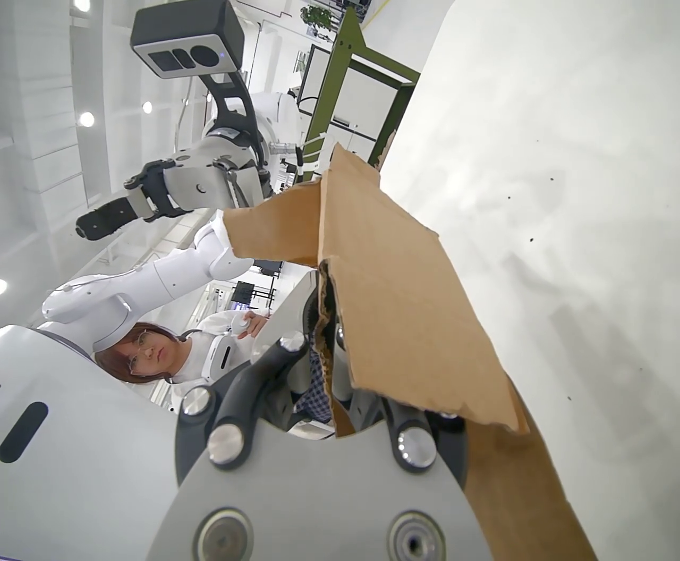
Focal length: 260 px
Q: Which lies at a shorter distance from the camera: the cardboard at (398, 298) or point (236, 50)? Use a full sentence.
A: From the camera's viewpoint, the closer of the cardboard at (398, 298) and point (236, 50) is the cardboard at (398, 298).
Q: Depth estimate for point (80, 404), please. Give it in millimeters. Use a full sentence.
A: Point (80, 404) sits 306 millimeters from the camera.
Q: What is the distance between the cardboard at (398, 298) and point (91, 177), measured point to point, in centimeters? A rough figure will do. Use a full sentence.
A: The actual distance between the cardboard at (398, 298) and point (91, 177) is close to 539 centimeters.
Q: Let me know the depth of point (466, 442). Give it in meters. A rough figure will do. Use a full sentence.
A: Point (466, 442) lies at roughly 0.06 meters from the camera.
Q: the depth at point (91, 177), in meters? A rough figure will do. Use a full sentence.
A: The z-distance from the camera to point (91, 177) is 3.73 meters.
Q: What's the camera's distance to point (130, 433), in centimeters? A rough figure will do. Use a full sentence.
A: The distance between the lens and point (130, 433) is 33 centimeters.
